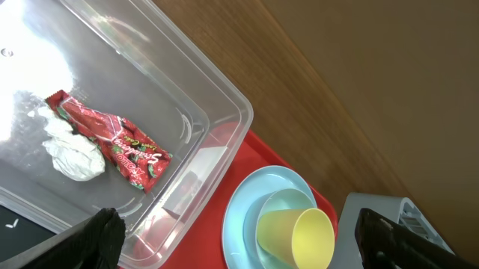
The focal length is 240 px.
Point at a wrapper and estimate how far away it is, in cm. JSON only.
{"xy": [112, 142], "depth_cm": 26.1}
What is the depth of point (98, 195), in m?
0.257
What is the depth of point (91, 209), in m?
0.252
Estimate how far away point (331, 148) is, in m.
0.497
